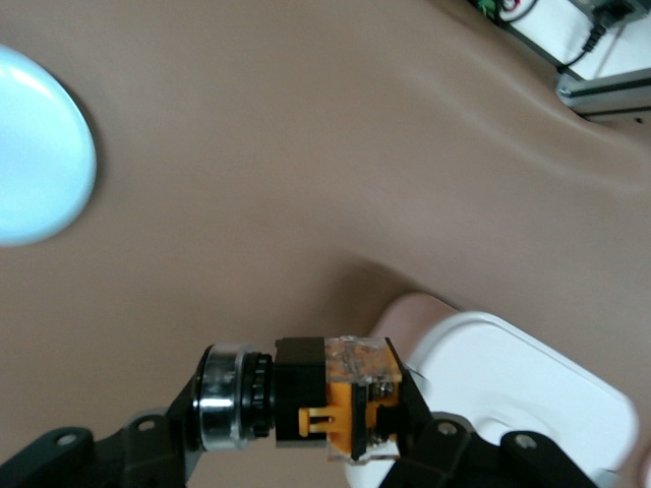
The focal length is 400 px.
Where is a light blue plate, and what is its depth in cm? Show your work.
Position in the image: (46, 139)
Edge pixels: (47, 73), (47, 237)
Size in the image = 237 - 73 = 164 px
Physical size ≈ 16.2 cm
Distance from the camera = focal length * physical size / size in the image = 400 * 16.2 / 164 = 39.5 cm
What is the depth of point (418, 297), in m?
0.515
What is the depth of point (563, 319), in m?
0.611
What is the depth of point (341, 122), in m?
0.463
